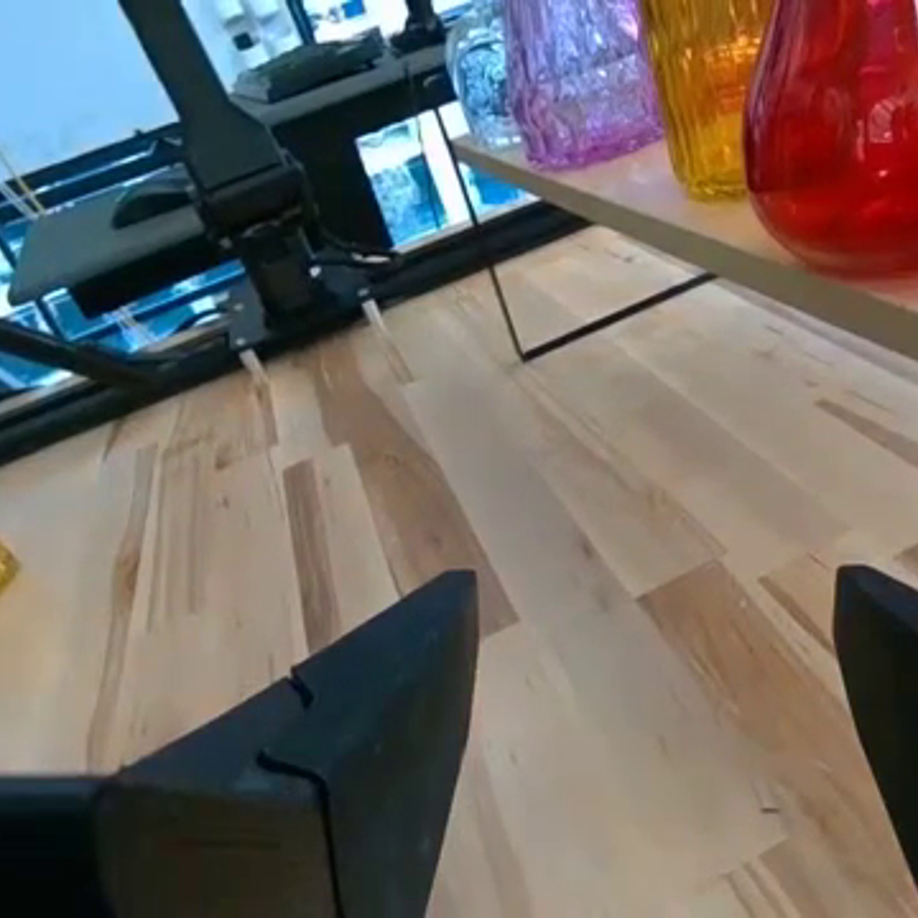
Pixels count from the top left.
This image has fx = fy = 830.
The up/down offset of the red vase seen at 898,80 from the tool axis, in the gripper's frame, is 6.9 cm up.
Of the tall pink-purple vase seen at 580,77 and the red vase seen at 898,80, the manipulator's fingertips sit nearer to the red vase.
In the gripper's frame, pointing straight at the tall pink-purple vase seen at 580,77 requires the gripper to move up.
